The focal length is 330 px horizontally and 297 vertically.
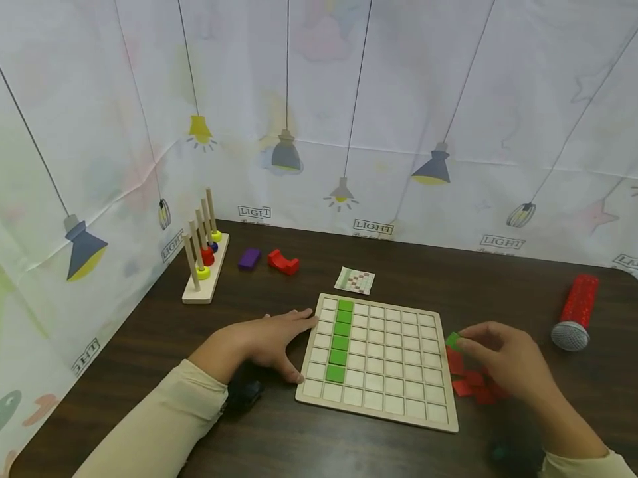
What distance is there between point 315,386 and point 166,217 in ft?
1.462

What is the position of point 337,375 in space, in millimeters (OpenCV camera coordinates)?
(27, 227, 488)

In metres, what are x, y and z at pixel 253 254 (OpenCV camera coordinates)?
(-0.142, 0.036, 0.701)

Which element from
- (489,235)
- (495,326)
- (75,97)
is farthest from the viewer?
(489,235)

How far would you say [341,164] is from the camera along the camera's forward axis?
67.2cm

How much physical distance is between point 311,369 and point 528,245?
578 mm

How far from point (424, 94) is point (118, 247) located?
0.563 m

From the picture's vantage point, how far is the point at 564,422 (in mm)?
354

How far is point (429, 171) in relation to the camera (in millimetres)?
651

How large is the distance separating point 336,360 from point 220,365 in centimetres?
19.1

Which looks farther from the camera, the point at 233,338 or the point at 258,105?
the point at 258,105

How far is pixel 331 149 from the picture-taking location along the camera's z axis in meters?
0.658

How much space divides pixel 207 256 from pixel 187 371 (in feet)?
1.025

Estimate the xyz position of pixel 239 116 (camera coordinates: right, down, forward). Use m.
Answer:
(-0.157, -0.269, 0.648)

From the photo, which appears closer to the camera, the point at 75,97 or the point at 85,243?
the point at 75,97

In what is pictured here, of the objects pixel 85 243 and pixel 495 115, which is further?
pixel 495 115

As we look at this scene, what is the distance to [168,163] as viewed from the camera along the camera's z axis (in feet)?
2.029

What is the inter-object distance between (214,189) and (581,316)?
0.783 metres

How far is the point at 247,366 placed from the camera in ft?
1.530

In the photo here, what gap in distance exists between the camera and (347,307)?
59.8 centimetres

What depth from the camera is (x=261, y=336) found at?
16.89 inches

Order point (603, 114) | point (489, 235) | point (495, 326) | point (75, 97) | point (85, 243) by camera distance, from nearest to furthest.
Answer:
1. point (75, 97)
2. point (85, 243)
3. point (495, 326)
4. point (603, 114)
5. point (489, 235)

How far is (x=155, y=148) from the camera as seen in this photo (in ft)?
1.776
